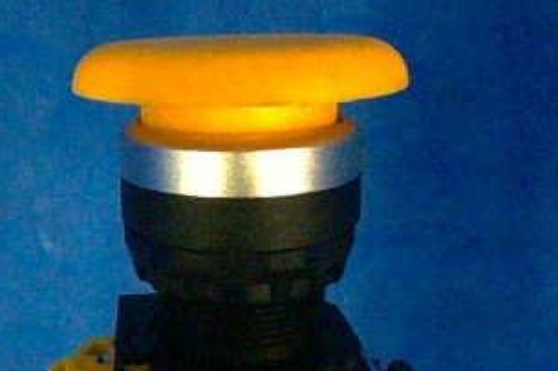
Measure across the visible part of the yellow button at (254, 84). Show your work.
Actual size ≈ 3.7 cm
Opposite edges: (74, 84), (407, 84)
Apparent size = 407 − 74 = 333 px
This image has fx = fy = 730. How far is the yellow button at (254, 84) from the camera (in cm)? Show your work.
Depth = focal length × actual size / apparent size = 730 × 3.7 / 333 = 8.1 cm
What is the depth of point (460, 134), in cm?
23.1
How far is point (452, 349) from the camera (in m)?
0.217
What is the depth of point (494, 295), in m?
0.222
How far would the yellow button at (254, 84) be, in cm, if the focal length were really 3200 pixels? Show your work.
Depth = focal length × actual size / apparent size = 3200 × 3.7 / 333 = 35.6 cm
